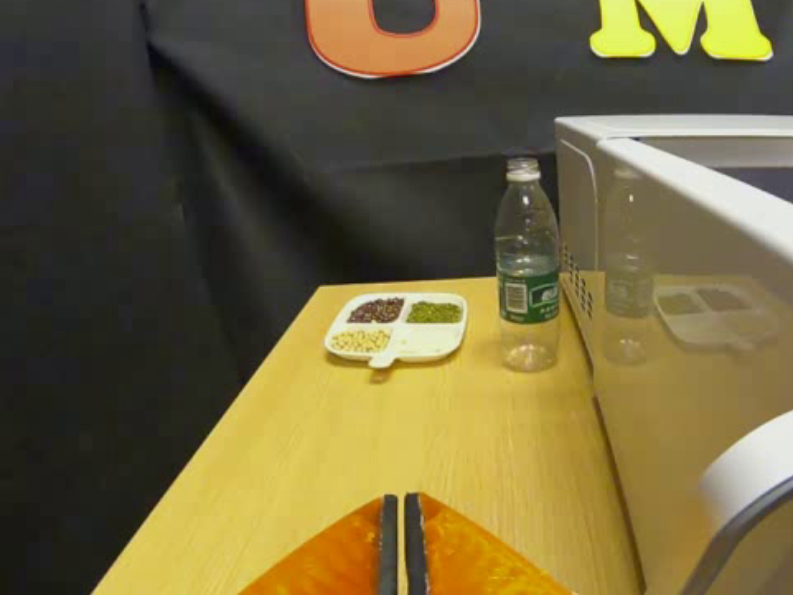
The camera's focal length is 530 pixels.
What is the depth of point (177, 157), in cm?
76.7
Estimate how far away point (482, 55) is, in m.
0.742
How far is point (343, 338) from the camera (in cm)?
57.4
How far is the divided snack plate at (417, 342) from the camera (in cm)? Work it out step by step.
True size ≈ 15.6 cm
Opposite edges: (328, 330), (464, 330)
Apparent size = 464 - 328 = 136 px
Distance = focal length · true size / apparent size = 530 · 15.6 / 136 = 60.8 cm
